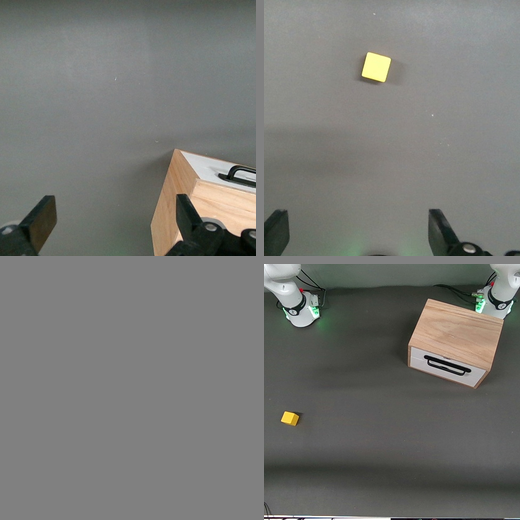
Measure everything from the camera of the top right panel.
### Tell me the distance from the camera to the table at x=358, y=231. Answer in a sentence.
That's 652 millimetres.

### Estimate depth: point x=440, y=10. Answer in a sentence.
That's 513 millimetres.

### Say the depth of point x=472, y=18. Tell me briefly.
Approximately 519 millimetres.

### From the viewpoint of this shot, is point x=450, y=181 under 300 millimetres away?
no

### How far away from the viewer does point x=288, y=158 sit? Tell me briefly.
Close to 589 millimetres.

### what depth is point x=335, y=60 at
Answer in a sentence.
Point x=335, y=60 sits about 530 millimetres away.

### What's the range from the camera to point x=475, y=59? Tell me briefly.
542 millimetres from the camera.

